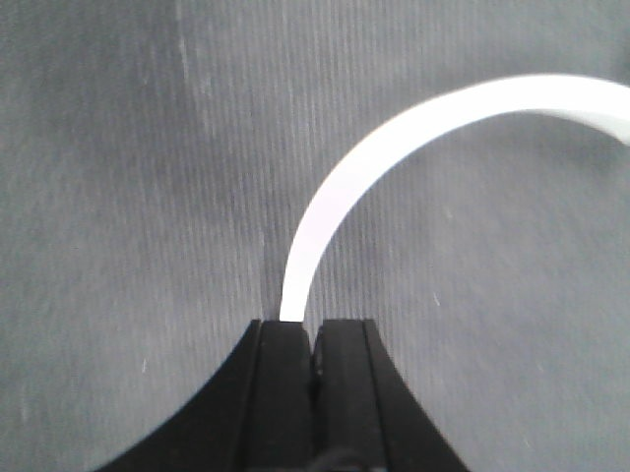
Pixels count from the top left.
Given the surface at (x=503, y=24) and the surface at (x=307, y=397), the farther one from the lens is the surface at (x=503, y=24).
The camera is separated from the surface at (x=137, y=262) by 0.18 m.
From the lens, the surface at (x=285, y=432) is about 0.07 m away.
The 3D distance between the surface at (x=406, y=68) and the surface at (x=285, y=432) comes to 0.13 m.
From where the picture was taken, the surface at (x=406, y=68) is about 0.16 m away.
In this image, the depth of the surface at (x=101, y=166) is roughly 0.17 m.
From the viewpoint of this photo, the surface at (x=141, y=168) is 0.17 m away.
